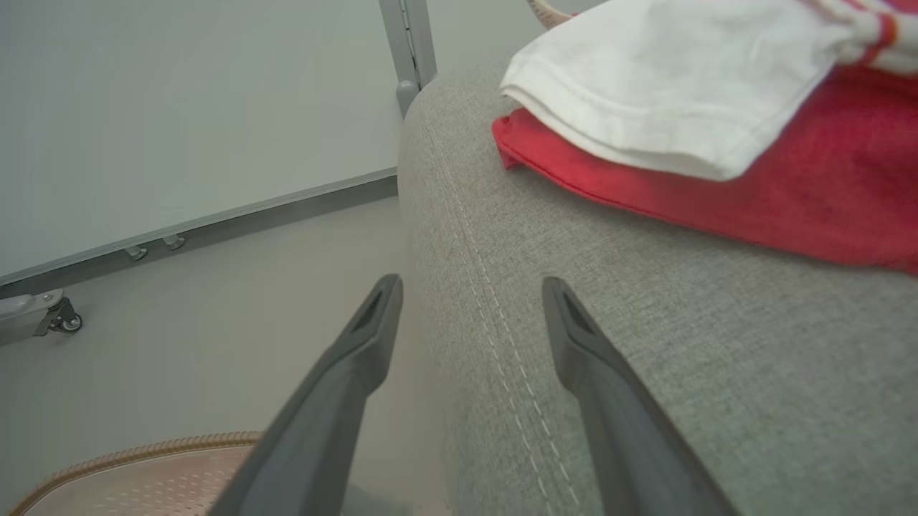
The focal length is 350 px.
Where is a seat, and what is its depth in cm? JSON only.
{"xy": [645, 322], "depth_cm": 10.9}
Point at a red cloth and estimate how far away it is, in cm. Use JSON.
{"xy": [754, 186], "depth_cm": 9.9}
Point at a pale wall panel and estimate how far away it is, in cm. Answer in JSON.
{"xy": [179, 107], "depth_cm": 58.3}
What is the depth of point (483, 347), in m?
0.141
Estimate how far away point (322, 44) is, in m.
0.578
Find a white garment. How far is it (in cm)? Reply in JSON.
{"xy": [681, 94], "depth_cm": 10.9}
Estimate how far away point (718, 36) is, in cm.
11.1
